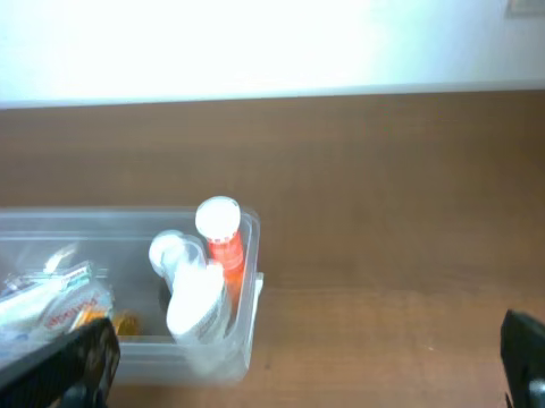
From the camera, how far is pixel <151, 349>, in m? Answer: Pixel <151, 349> sits about 0.275 meters away.
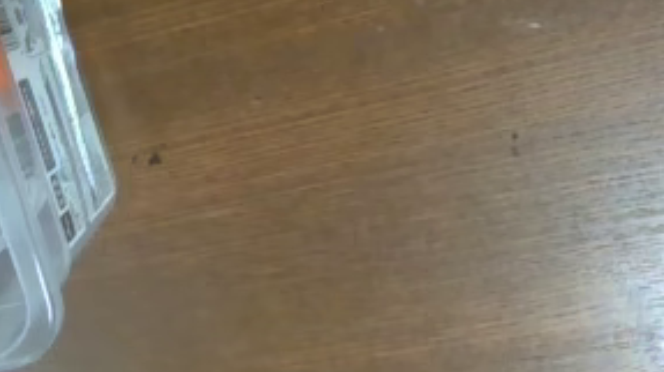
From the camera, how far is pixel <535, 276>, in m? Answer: Pixel <535, 276> sits about 0.312 meters away.
